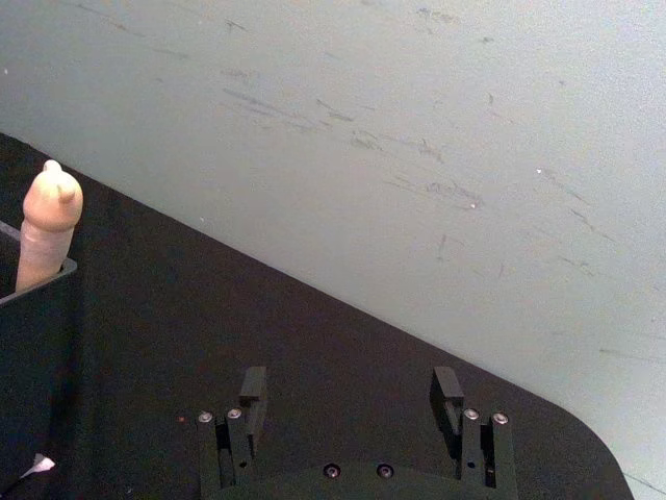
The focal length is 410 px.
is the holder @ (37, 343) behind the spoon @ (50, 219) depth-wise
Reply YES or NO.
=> YES
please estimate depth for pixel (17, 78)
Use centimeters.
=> I'd say 47.7 cm.
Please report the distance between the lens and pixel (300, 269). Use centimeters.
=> That's 45.7 cm.
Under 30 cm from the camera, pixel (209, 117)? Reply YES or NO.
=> NO
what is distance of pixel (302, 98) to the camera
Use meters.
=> Around 0.393 m.
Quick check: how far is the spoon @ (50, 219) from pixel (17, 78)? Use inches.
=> Straight line: 18.6 in.
